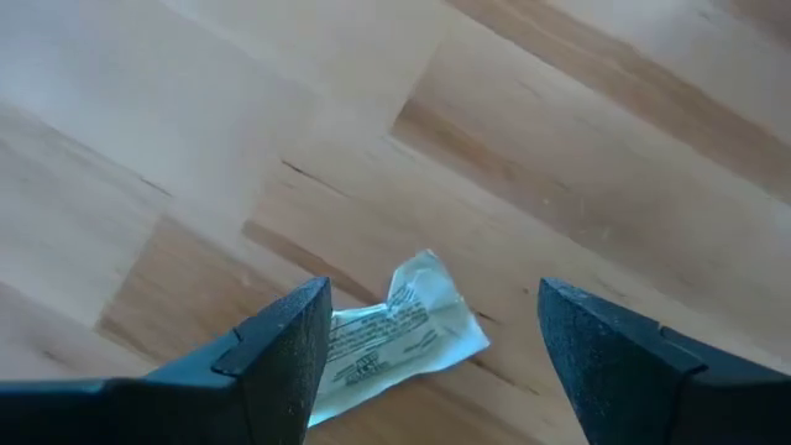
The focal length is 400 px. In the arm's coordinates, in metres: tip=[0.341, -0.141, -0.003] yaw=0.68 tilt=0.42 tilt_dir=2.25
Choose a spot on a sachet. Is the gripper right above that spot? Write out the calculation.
Sachet: at (393, 333)
Spot straight below the gripper: (437, 288)
Gap right in the picture: about -0.013 m
Gap up in the picture: about -0.013 m
Picture right, in the arm's axes = (cos(yaw), sin(yaw)) = (cos(0.68), sin(0.68)) = (0.778, 0.629)
Picture up, in the arm's axes = (-sin(yaw), cos(yaw)) = (-0.629, 0.778)
Move = gap right * picture right + gap up * picture up = -0.013 * (0.778, 0.629) + (-0.013) * (-0.629, 0.778) = (-0.002, -0.018) m
Target = tip + move = (0.341, -0.141) + (-0.002, -0.018) = (0.339, -0.159) m
Length of the move = sqrt((-0.002)^2 + (-0.018)^2) = 0.018 m
Lined up (within 0.02 m)? 0.018 < 0.02, so yes
